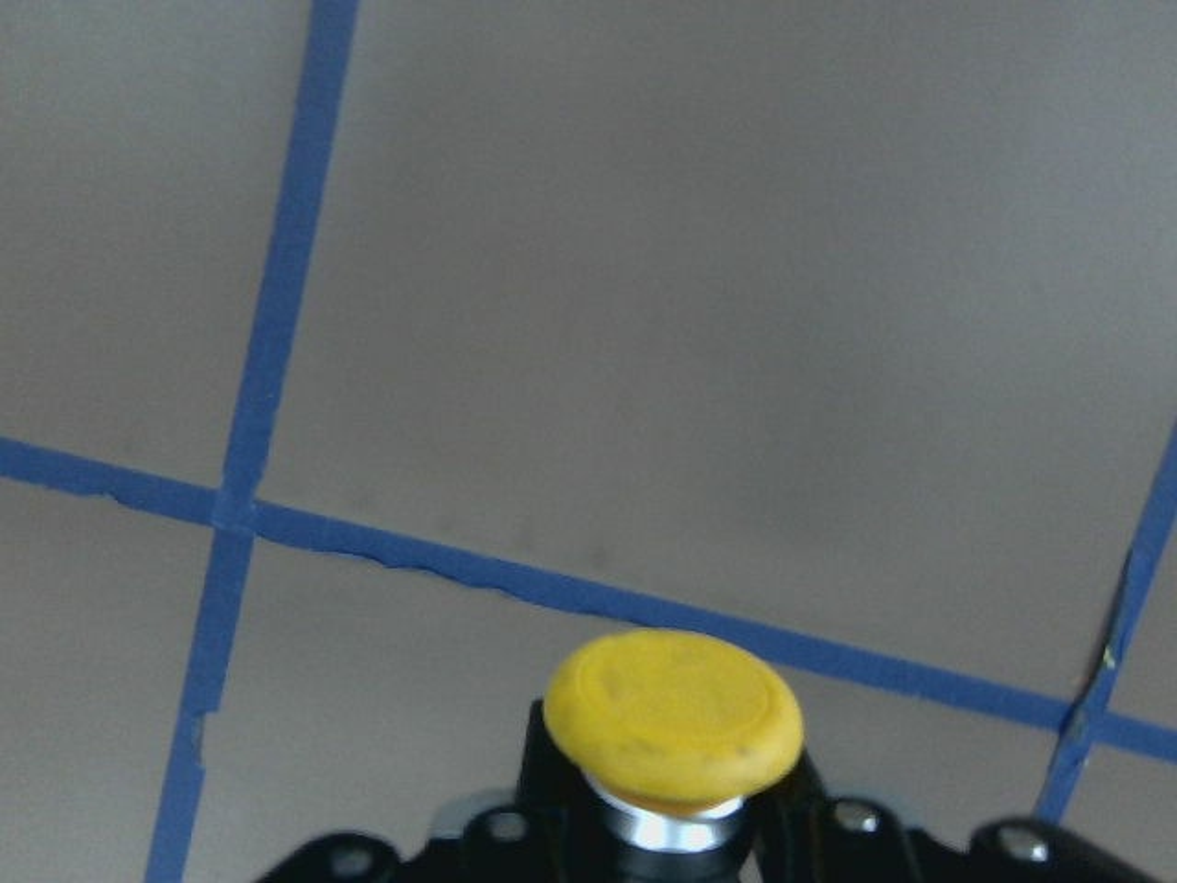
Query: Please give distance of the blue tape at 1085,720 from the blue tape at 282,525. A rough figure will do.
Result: 229 mm
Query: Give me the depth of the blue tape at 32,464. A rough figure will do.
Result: 210 mm
